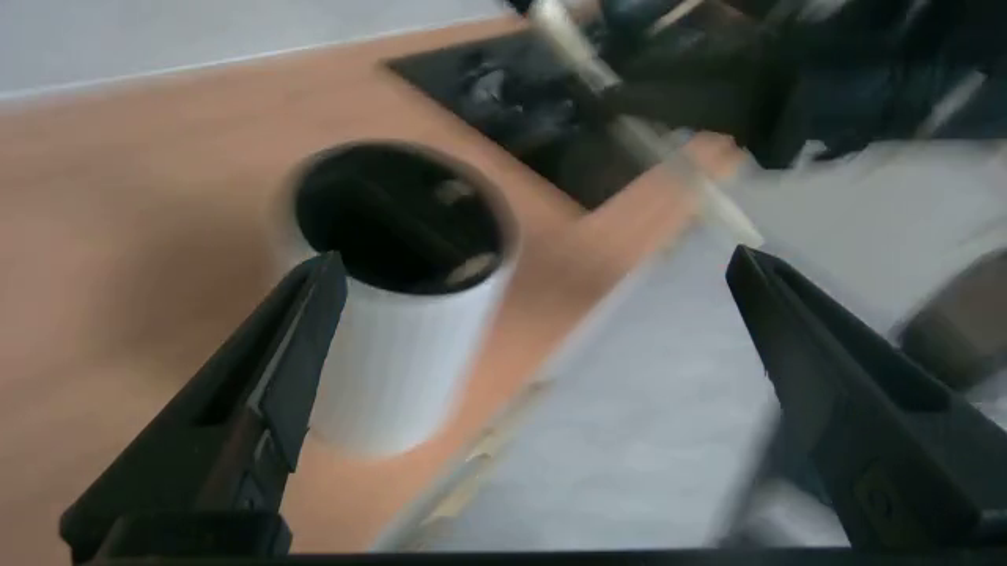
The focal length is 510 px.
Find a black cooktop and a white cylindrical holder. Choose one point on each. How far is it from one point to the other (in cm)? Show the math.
Black cooktop: pixel (494, 79), depth ≈ 89.3 cm
White cylindrical holder: pixel (420, 307), depth ≈ 25.9 cm
Offset in the image plane ≈ 38.2 cm
Depth offset = 89.3 − 25.9 = 63.4 cm
Total distance = √(offset in the image plane² + depth offset²) = √(38.2² + 63.4²) = 74.0 cm
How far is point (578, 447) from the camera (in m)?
1.54
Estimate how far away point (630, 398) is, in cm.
170.1
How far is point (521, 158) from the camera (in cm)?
77.9
